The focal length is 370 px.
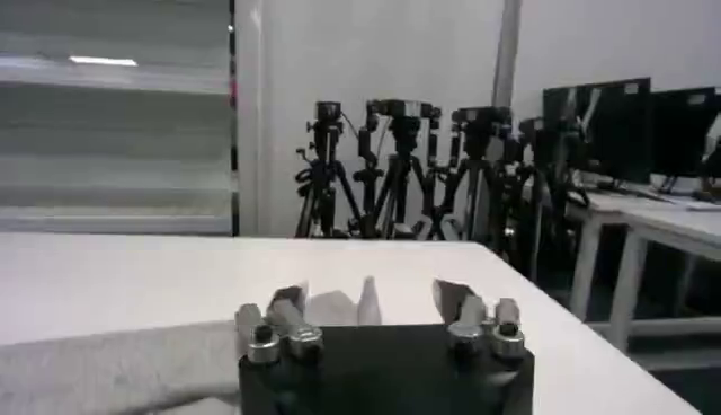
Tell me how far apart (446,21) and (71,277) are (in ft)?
5.380

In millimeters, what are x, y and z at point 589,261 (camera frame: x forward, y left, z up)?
(1266, -768, -158)

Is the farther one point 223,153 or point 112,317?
point 223,153

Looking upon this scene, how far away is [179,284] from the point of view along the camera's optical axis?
461 mm

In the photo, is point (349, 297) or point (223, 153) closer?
point (349, 297)

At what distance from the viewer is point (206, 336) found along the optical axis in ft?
1.121

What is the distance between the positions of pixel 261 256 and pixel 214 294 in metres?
0.137

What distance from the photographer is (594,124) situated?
141.1 cm

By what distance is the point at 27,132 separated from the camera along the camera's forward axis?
1.201 metres

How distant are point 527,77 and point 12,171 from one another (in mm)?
2040

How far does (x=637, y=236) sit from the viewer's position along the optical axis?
106.5 cm

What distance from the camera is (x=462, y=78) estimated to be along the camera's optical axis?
1.681 metres

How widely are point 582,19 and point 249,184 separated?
5.448 ft

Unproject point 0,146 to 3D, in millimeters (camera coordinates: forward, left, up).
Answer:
(1195, 1178, 221)

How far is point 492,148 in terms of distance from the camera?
51.06 inches

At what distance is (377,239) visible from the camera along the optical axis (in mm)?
1214

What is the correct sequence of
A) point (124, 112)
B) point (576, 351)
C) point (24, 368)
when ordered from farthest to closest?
point (124, 112) → point (576, 351) → point (24, 368)

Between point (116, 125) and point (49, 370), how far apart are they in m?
1.206

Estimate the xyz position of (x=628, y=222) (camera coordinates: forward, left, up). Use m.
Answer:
(1.097, -0.781, -0.024)

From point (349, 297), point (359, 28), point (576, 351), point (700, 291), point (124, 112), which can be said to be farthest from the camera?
point (700, 291)

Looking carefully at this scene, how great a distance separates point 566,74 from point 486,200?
2.960 feet

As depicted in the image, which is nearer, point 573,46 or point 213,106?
point 213,106

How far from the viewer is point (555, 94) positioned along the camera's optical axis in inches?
65.81
